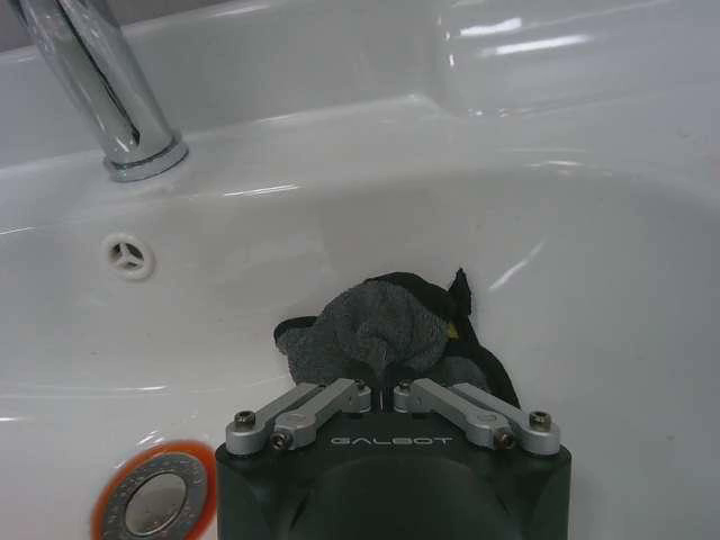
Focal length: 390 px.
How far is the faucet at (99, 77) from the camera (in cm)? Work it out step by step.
Physical size ≈ 4.1 cm
Edge pixels: (70, 95), (134, 57)
Size in pixels = √((134 - 70)² + (95 - 57)²) = 74 px
Depth = focal length × physical size / size in pixels = 390 × 4.1 / 74 = 21.6 cm
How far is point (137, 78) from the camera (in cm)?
22.2
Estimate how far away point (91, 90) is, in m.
0.216
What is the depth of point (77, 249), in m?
0.235
